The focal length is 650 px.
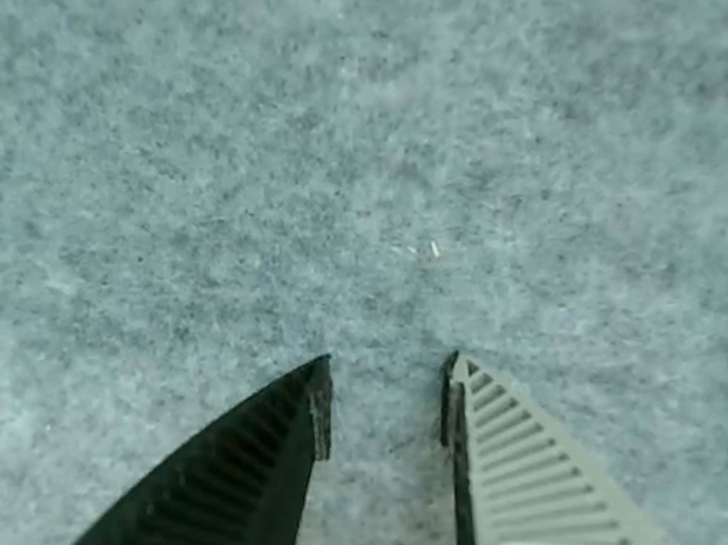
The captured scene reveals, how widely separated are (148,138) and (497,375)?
0.07 meters

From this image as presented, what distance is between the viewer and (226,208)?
110mm

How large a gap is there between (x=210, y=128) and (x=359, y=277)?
0.116 feet

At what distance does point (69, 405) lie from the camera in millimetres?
119

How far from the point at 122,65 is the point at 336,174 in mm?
38

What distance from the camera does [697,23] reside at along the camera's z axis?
0.10m

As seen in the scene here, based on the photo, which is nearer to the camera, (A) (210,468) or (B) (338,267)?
(A) (210,468)

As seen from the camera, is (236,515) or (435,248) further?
(435,248)

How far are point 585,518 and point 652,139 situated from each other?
0.06m

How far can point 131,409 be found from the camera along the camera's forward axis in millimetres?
119

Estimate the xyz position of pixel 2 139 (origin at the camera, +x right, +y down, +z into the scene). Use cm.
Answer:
(-6.0, -2.2, 10.7)

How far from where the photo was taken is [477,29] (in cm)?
10.3

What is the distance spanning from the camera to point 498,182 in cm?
10.9

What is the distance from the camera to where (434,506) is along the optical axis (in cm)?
12.5

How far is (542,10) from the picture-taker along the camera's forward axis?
10.3cm

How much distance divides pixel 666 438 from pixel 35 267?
118 mm

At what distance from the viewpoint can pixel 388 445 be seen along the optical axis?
0.400 feet

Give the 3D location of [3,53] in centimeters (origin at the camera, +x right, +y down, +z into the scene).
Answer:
(-5.8, -3.5, 10.4)

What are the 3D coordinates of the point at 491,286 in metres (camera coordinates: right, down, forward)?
(0.022, 0.002, 0.114)

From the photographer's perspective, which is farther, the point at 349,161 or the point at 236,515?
the point at 349,161

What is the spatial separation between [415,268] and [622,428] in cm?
4.9
